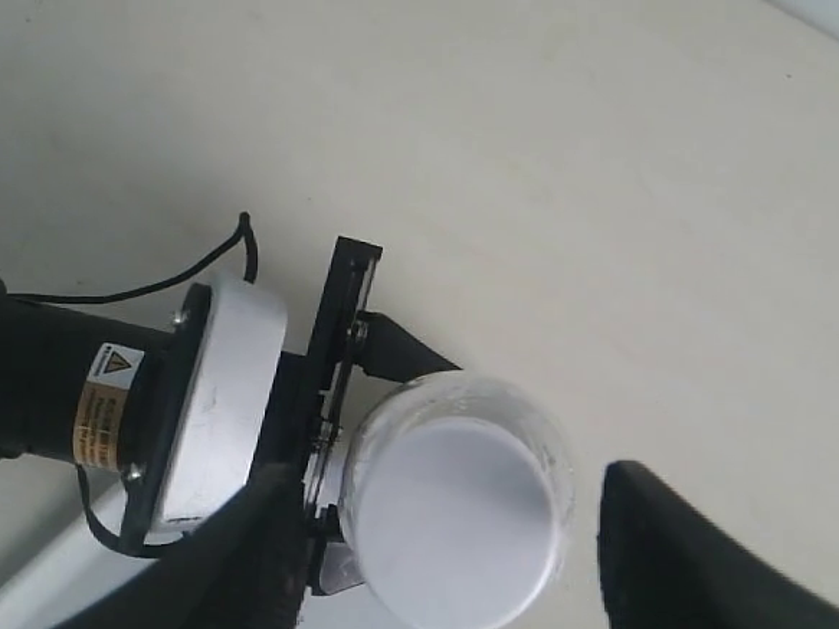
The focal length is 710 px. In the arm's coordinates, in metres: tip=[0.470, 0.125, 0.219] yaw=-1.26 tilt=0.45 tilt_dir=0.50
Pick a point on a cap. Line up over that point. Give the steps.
Cap: pixel (452, 526)
Going straight down, the gripper lands at: (458, 512)
Error right in the image ≈ -0.001 m
Error up in the image ≈ -0.003 m
Image right, in the arm's axes = (cos(yaw), sin(yaw)) = (cos(-1.26), sin(-1.26)) = (0.306, -0.952)
Image up, in the arm's axes = (-sin(yaw), cos(yaw)) = (0.952, 0.306)
Move = error right × image right + error up × image up = -0.001 × (0.306, -0.952) + (-0.003) × (0.952, 0.306) = (-0.003, 0.000) m
Target = tip + move = (0.470, 0.125) + (-0.003, 0.000) = (0.467, 0.125) m
Distance to move = √((-0.003)² + 0.000²) = 0.003 m
Already lined up (within 0.02 m)? 0.003 < 0.02, so yes
